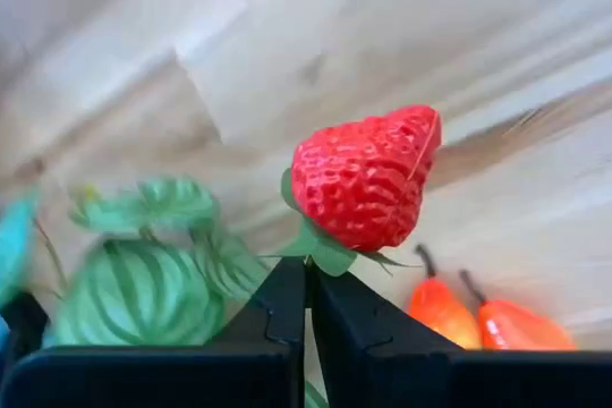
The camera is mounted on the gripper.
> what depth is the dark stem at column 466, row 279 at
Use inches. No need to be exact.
6 in.
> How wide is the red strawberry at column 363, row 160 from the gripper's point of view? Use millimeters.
31 mm.
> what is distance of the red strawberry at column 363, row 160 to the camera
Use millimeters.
78 mm.
